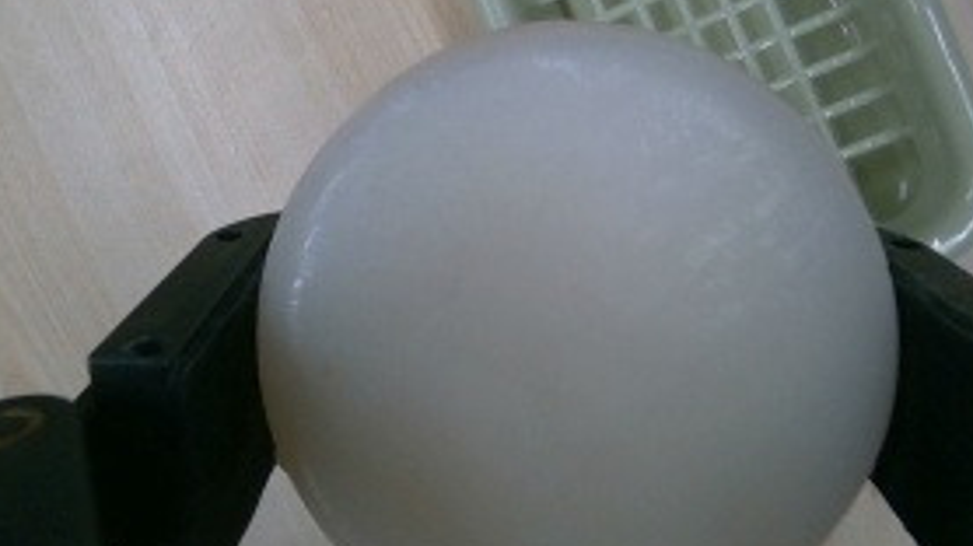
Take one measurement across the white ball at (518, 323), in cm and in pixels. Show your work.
Real size ≈ 6.4 cm
Endpoints: (264, 323), (894, 323)
Apparent size = 894 − 264 = 630 px
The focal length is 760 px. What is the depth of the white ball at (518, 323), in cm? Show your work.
Depth = focal length × real size ÷ apparent size = 760 × 6.4 ÷ 630 = 7.7 cm
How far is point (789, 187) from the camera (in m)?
0.072
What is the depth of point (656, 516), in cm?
7.3
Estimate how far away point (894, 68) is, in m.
0.160
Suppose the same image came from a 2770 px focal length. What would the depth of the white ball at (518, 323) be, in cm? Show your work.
Depth = focal length × real size ÷ apparent size = 2770 × 6.4 ÷ 630 = 28.1 cm
